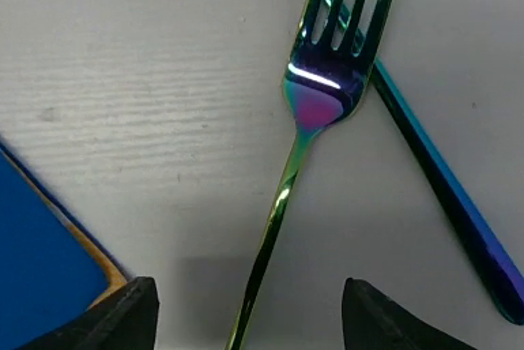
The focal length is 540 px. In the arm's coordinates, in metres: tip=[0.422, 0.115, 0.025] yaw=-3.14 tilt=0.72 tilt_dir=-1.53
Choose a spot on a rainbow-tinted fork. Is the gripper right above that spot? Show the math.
Rainbow-tinted fork: pixel (340, 81)
Where the gripper would land: (250, 273)
Error right in the picture ≈ 0.026 m
Error up in the picture ≈ 0.058 m
Picture right, in the arm's axes = (cos(yaw), sin(yaw)) = (cos(-3.14), sin(-3.14)) = (-1.000, -0.002)
Picture up, in the arm's axes = (-sin(yaw), cos(yaw)) = (0.002, -1.000)
Move = error right * picture right + error up * picture up = 0.026 * (-1.000, -0.002) + 0.058 * (0.002, -1.000) = (-0.026, -0.058) m
New position = tip + move = (0.422, 0.115) + (-0.026, -0.058) = (0.396, 0.057) m
Distance to move = sqrt((-0.026)^2 + (-0.058)^2) = 0.064 m
Lined up (within 0.02 m)? 0.064 >= 0.02, so no
